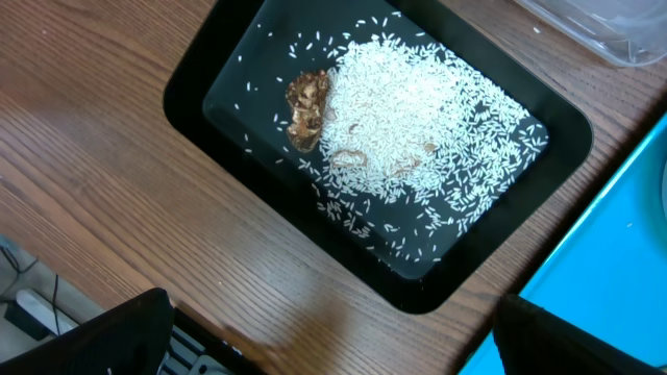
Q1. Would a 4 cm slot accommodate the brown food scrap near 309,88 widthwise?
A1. Yes

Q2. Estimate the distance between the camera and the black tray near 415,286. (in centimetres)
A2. 28.7 cm

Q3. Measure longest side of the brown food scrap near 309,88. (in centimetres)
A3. 5.9 cm

